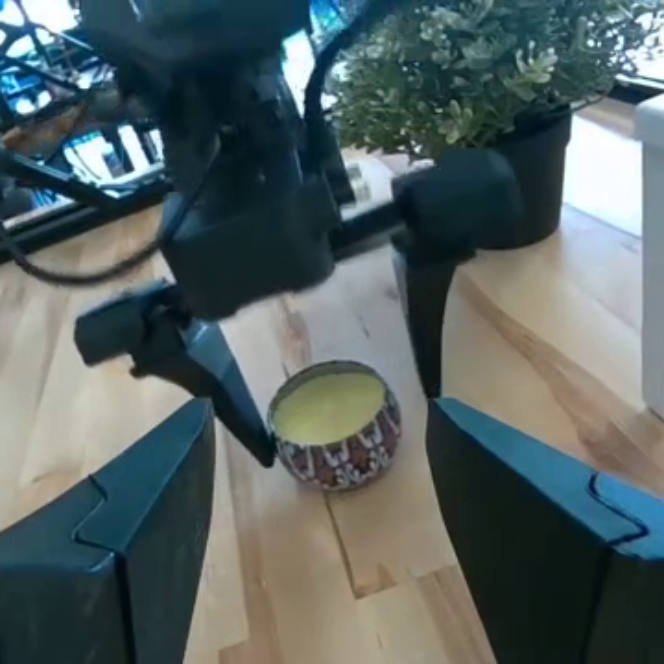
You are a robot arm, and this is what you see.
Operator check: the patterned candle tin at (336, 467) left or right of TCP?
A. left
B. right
B. right

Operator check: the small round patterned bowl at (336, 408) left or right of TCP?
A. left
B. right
B. right

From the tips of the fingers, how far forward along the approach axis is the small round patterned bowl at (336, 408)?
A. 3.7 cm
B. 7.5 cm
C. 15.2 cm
C. 15.2 cm

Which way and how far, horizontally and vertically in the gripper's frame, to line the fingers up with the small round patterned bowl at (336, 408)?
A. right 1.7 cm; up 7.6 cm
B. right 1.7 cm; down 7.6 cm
B. right 1.7 cm; down 7.6 cm

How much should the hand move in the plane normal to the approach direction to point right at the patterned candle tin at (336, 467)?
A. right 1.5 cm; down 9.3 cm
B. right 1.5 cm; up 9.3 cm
A. right 1.5 cm; down 9.3 cm

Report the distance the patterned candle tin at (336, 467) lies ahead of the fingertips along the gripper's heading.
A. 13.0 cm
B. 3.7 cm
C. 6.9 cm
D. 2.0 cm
A. 13.0 cm

